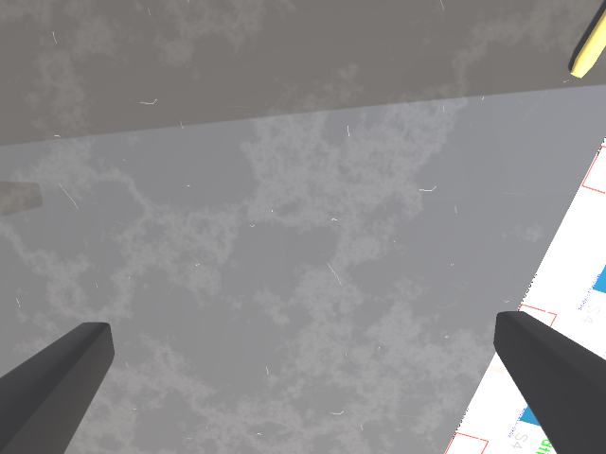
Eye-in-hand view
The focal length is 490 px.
horizontal and vertical gripper correction for the plug ... 14.2 cm right, 5.9 cm up
Euclidean distance to the point at (36, 114) from fingertips ... 23.1 cm
the point at (482, 78) alignment move from the gripper axis ... 9.4 cm right, 4.4 cm up
